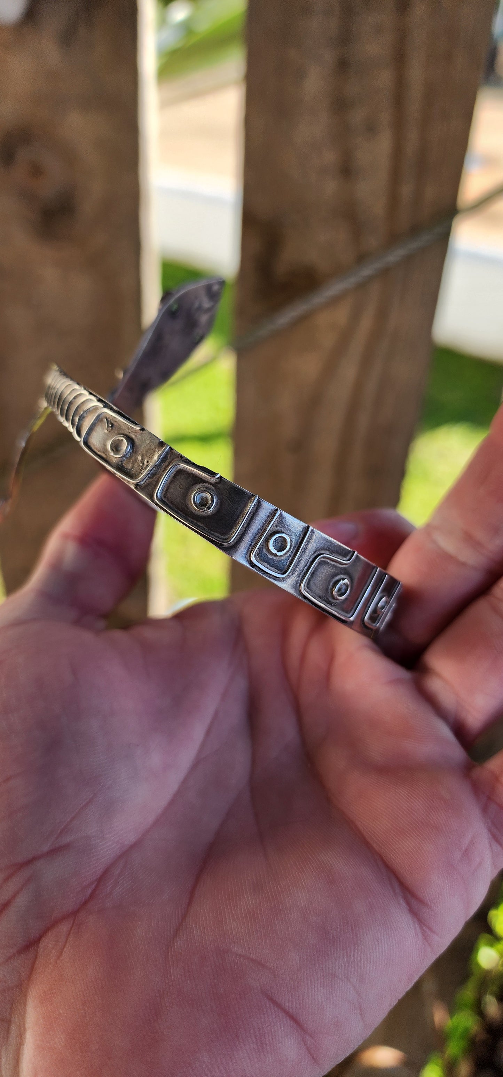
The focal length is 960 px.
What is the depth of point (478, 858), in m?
0.140
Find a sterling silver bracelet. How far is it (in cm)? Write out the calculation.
Location: (226, 512)
Opposite edges: (45, 392), (388, 618)
Span in pixels = sqrt((388 - 45)**2 + (618 - 392)**2) = 411 px
True span ~ 6.2 cm
Distance from the camera = focal length * true span / span in pixels = 960 * 6.2 / 411 = 14.5 cm
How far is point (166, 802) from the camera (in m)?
0.152
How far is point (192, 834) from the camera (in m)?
0.148
